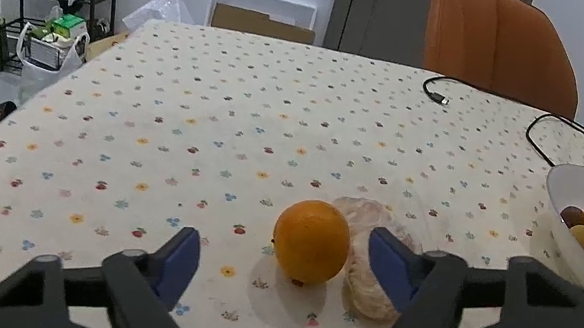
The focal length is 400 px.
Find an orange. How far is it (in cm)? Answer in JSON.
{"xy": [310, 233], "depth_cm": 18.8}
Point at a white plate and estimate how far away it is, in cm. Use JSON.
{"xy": [573, 185], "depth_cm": 30.8}
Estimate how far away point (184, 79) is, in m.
0.376
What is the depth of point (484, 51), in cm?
69.0
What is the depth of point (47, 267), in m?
0.082
